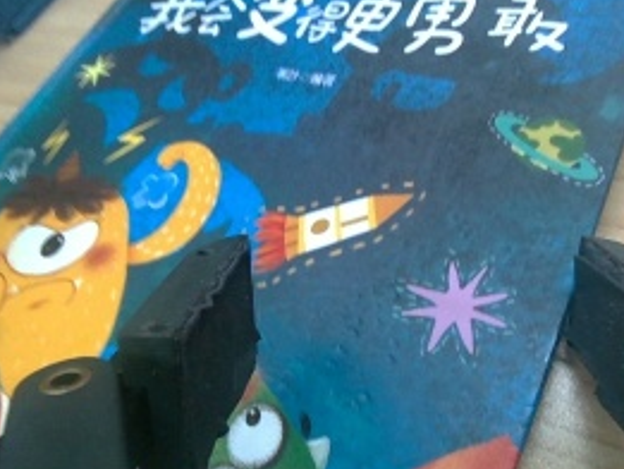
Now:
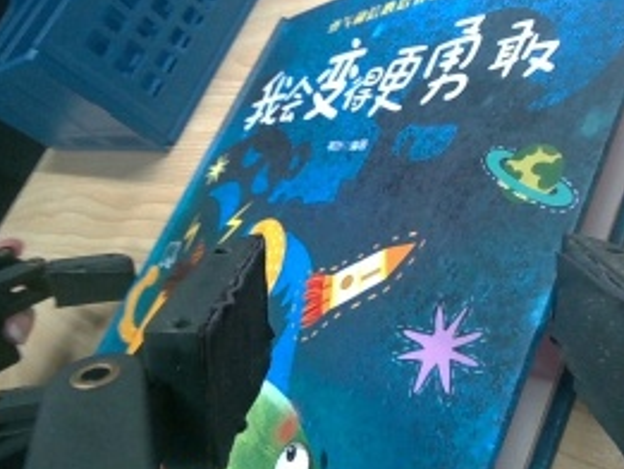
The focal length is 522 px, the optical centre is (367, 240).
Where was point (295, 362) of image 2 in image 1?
hidden
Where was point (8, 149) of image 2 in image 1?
out of view
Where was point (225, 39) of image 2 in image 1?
out of view
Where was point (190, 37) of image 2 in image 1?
out of view
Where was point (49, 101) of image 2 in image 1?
out of view
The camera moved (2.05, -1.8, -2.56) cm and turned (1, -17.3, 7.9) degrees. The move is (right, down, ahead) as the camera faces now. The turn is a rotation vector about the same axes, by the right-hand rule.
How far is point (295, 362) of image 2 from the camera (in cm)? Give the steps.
Same point in image 1: hidden, so can't triangulate
Depth ≈ 14.6 cm
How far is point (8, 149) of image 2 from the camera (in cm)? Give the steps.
Same point in image 1: out of view, so can't triangulate
Depth ≈ 109.1 cm
